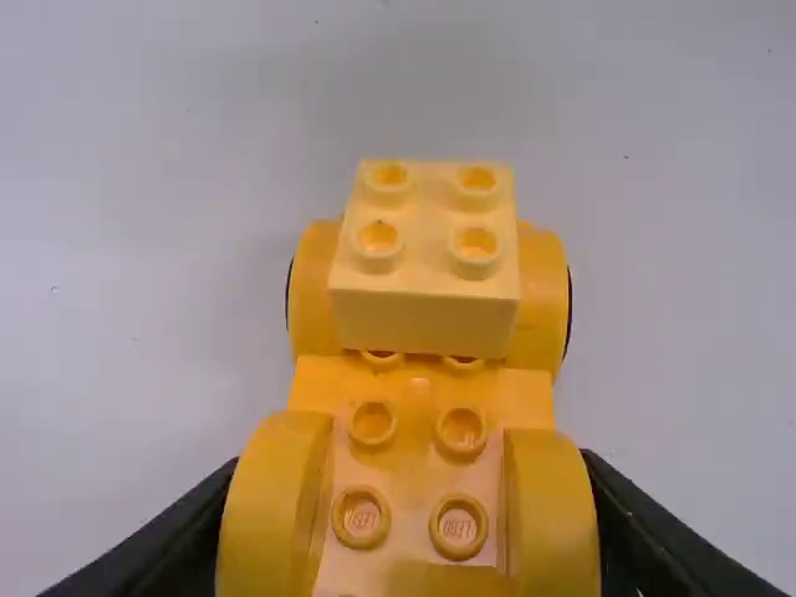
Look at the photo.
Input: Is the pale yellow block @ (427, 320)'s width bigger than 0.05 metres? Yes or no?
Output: No
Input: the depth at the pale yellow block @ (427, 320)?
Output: About 0.085 metres
